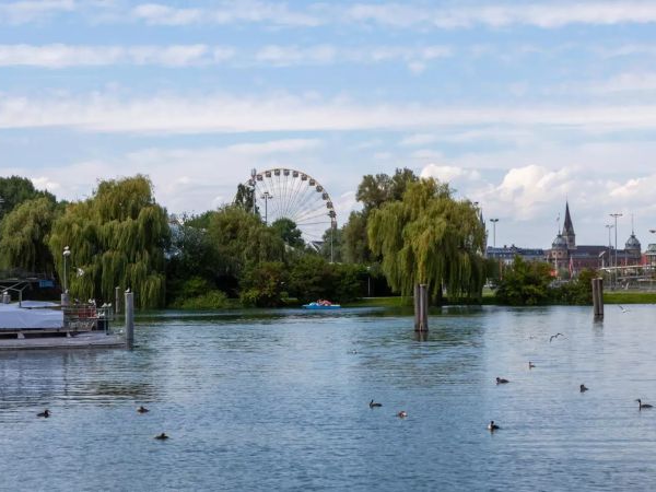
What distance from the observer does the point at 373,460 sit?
24663 millimetres

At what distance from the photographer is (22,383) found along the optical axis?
3950 cm

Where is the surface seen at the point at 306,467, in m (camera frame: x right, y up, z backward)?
(-0.42, -4.31, -24.00)

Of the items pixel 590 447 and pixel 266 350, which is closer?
pixel 590 447

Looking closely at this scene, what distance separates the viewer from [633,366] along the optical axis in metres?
43.9

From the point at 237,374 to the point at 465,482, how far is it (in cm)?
2125

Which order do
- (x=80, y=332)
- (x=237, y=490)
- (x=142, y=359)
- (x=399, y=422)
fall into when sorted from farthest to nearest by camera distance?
(x=80, y=332)
(x=142, y=359)
(x=399, y=422)
(x=237, y=490)

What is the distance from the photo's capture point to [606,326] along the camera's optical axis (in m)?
72.3

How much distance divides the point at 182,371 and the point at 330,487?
2277cm

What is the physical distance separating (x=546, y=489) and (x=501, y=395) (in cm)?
1379

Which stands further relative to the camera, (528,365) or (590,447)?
(528,365)

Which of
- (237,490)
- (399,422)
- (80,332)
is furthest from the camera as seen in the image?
(80,332)

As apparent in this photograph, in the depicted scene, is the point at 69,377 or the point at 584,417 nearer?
the point at 584,417

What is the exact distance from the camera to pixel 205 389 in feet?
124

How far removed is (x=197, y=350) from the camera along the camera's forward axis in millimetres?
54475

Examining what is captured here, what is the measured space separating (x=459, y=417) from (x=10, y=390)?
14.4m

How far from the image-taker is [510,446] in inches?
1026

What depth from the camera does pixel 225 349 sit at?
55324 mm

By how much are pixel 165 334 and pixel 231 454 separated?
4156 cm

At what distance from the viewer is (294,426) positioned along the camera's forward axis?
2936 centimetres

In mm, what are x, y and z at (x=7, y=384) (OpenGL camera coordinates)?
(-10234, -4412, -39084)

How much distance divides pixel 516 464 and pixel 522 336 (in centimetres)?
3811

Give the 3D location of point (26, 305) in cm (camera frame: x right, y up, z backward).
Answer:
(-1525, -302, -6207)
